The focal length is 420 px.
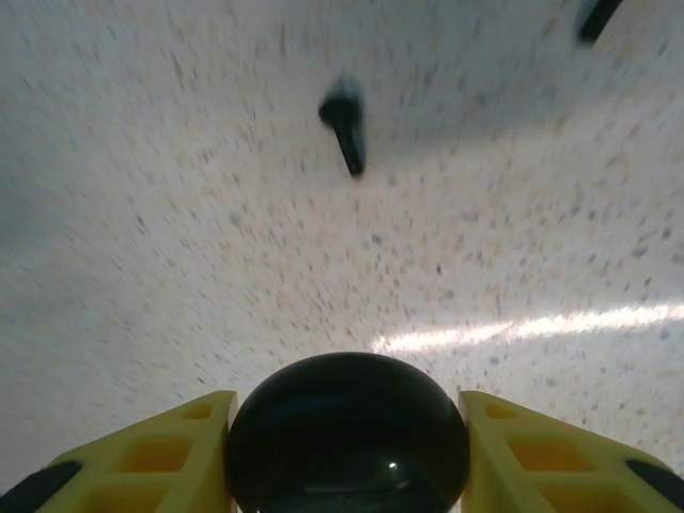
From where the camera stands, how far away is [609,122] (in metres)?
0.137

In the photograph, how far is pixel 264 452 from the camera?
7.3cm

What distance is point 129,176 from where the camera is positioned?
0.728 feet

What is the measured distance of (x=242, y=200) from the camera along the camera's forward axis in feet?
0.660

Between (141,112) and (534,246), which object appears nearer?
(534,246)

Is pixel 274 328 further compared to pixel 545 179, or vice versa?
pixel 274 328

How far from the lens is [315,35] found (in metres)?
0.161

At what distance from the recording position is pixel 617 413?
0.563 feet

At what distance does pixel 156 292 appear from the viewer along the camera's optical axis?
24.7cm

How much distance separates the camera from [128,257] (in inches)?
9.65

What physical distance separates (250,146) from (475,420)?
15.4 cm

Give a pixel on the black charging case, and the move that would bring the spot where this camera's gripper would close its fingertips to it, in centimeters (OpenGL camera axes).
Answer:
[347,438], offset (-0.1, 0.4, 2.2)

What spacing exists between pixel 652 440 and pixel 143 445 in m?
0.195

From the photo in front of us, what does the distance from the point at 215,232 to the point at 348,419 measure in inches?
6.42

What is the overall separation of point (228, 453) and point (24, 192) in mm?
271

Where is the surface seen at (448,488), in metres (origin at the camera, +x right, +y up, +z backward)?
(0.016, -0.036, -0.065)

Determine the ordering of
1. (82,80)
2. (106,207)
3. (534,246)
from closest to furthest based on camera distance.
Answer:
(534,246) → (82,80) → (106,207)

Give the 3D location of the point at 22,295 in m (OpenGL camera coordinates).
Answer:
(-0.234, -0.025, -0.302)
